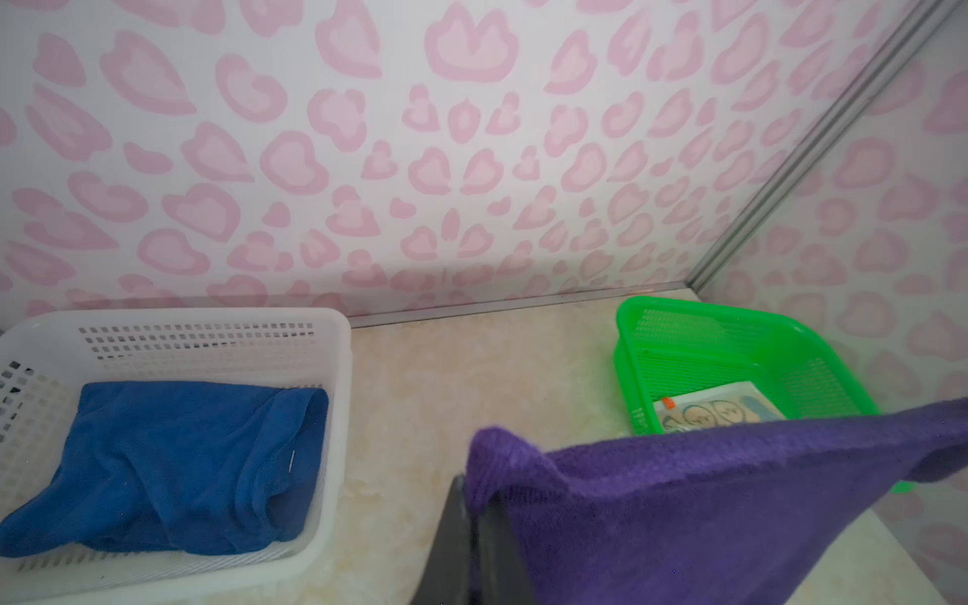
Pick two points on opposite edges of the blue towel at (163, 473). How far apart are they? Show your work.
True span: about 17.9 cm
Edge pixels: (163, 382), (164, 549)
Span in the image = sqrt((164 - 163)^2 + (549 - 382)^2) = 167 px
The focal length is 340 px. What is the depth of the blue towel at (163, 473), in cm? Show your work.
Depth = focal length * true span / span in the image = 340 * 17.9 / 167 = 36.4 cm
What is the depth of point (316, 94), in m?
0.347
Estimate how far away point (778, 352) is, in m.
0.603
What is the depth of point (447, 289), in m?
0.606
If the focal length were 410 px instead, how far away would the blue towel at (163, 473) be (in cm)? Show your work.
Depth = focal length * true span / span in the image = 410 * 17.9 / 167 = 43.9 cm
